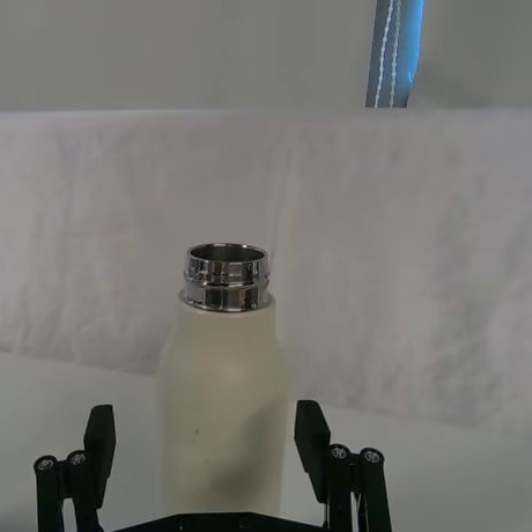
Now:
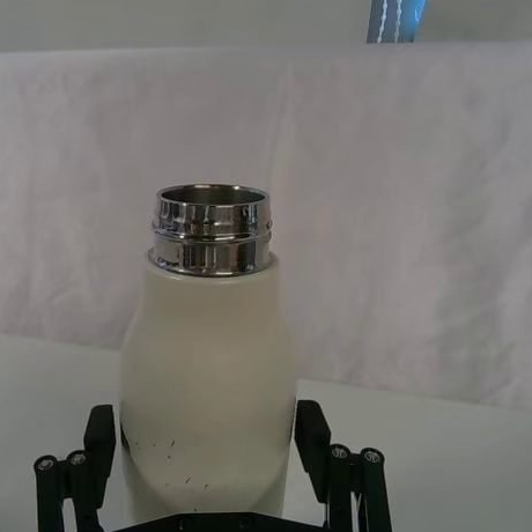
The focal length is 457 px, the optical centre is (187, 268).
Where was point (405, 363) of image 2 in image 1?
[402, 390]
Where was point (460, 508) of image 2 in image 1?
[443, 516]
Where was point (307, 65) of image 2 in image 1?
[309, 127]
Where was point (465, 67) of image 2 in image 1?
[446, 131]
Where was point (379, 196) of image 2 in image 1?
[375, 239]
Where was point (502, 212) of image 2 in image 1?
[484, 254]
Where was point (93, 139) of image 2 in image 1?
[122, 187]
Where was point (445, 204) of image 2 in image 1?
[433, 247]
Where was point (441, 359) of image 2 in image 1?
[435, 386]
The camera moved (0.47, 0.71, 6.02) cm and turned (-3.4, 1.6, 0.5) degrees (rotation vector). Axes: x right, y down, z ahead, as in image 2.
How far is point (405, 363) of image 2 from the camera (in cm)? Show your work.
In image 1: (402, 390)
Lens distortion: small
With the camera's turn undone = (402, 390) rotated by (3.4, -1.6, -0.5) degrees = (385, 358)
Parallax in x = 385 - 405 = -20 px
Pixels from centre = 385 - 187 = 198 px
Depth = (focal length * move right - pixels from centre * move ahead) / parallax = (457 * 0.47 - 198 * 6.02) / (-20) = (214.79 - 1191.96) / (-20) = -977.17 / (-20) = 48.9 cm
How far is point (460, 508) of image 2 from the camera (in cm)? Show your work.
In image 1: (443, 516)
Lens distortion: small
With the camera's turn undone = (443, 516) rotated by (3.4, -1.6, -0.5) degrees = (421, 477)
Parallax in x = 421 - 460 = -39 px
Pixels from centre = 421 - 187 = 234 px
Depth = (focal length * move right - pixels from centre * move ahead) / parallax = (457 * 0.47 - 234 * 6.02) / (-39) = (214.79 - 1408.68) / (-39) = -1193.89 / (-39) = 30.6 cm
